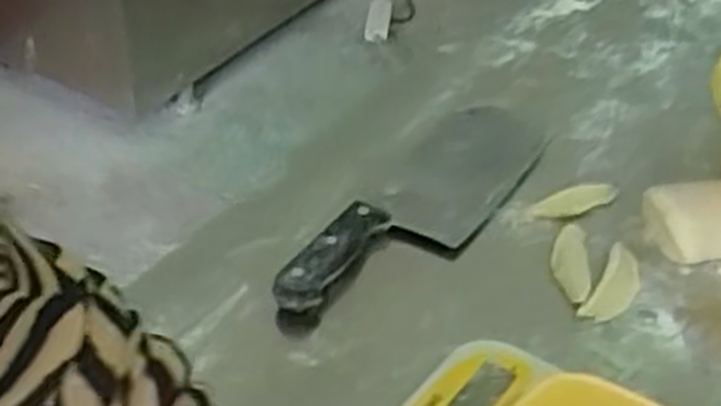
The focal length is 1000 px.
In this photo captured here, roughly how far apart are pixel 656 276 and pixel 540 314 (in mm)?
89

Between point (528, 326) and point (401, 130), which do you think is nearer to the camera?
point (528, 326)

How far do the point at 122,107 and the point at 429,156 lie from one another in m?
1.37

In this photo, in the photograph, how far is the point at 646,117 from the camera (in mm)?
842

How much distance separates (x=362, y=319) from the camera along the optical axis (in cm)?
64.8

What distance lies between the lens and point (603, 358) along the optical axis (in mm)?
635

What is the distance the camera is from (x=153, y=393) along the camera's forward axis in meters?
0.30

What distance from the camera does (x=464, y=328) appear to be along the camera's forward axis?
2.102ft

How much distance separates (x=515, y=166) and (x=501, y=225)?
70 millimetres

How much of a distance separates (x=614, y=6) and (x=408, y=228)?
0.39 m

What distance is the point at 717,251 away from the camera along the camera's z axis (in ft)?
2.29

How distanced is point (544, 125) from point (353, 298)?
0.25 m

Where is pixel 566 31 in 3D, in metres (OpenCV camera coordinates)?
(0.185, -0.156, 0.927)

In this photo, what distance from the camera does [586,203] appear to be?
739 mm

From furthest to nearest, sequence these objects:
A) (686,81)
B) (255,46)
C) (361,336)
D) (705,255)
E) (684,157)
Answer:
(255,46), (686,81), (684,157), (705,255), (361,336)

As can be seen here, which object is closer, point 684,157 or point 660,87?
point 684,157

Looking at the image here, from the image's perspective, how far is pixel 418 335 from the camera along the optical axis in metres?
0.63

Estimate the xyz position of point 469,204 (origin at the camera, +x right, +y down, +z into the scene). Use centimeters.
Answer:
(7.8, 0.1, 73.8)

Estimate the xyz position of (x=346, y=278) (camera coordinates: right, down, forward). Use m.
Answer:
(-0.010, 0.050, 0.673)

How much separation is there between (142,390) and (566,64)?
0.67 meters

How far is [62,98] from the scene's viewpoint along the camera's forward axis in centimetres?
201.6

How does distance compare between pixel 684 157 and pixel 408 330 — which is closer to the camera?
pixel 408 330

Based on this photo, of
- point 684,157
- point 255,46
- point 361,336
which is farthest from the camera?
point 255,46
